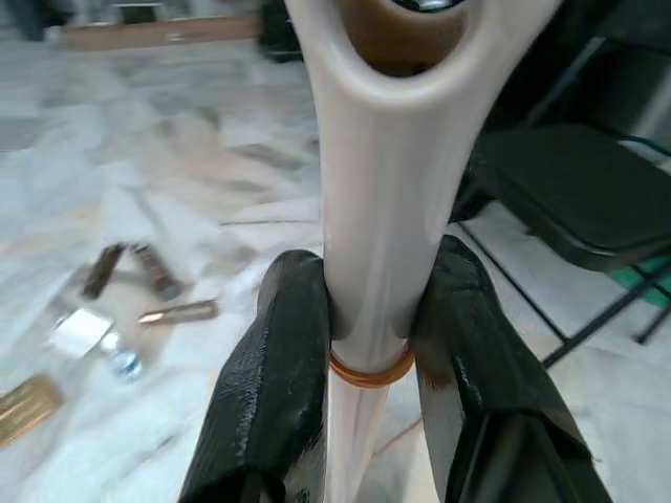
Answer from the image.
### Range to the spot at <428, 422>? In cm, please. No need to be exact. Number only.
8

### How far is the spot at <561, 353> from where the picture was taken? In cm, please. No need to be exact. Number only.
80

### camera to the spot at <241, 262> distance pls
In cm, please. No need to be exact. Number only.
110

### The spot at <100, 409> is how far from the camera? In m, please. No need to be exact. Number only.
0.82

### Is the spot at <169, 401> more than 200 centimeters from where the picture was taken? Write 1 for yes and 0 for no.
0

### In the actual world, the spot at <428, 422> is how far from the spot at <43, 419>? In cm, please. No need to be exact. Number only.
97

